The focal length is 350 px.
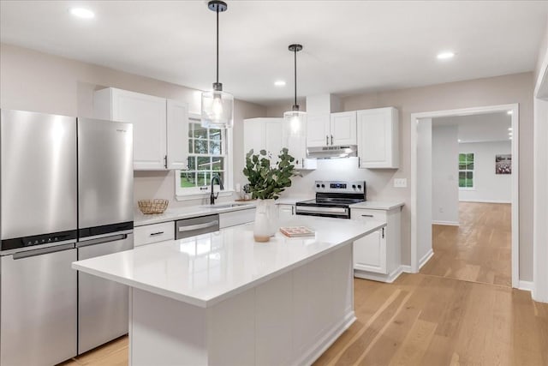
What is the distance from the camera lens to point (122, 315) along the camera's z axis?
9.55 feet

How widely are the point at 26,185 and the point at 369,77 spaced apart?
3.45 metres

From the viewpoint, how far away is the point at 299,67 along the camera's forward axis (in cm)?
365

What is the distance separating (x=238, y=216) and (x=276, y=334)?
2.20 metres

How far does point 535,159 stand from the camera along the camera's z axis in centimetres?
363

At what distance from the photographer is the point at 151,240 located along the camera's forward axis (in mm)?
3236

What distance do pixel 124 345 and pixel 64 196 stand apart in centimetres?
127

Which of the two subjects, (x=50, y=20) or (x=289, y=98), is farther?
(x=289, y=98)

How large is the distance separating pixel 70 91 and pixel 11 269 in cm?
173

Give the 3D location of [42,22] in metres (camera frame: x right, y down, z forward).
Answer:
(-1.63, -1.12, 2.48)

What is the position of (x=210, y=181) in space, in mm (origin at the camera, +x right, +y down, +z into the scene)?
(-882, -24, 4891)

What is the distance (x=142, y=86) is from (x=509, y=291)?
4.63m

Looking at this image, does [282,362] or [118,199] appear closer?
[282,362]

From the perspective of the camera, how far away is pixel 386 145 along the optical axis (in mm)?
4441

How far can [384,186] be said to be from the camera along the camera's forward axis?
189 inches

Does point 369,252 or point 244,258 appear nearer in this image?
point 244,258

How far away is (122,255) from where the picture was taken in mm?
1942

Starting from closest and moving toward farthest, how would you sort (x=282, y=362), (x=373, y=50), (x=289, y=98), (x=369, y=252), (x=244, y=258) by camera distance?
1. (x=244, y=258)
2. (x=282, y=362)
3. (x=373, y=50)
4. (x=369, y=252)
5. (x=289, y=98)

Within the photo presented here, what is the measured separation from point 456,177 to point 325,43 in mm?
6794

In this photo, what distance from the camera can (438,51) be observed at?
126 inches

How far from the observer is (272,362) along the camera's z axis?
2125 millimetres

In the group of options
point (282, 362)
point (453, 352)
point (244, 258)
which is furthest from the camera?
point (453, 352)

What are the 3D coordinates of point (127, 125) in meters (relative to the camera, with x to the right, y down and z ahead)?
(-1.21, -0.47, 2.91)
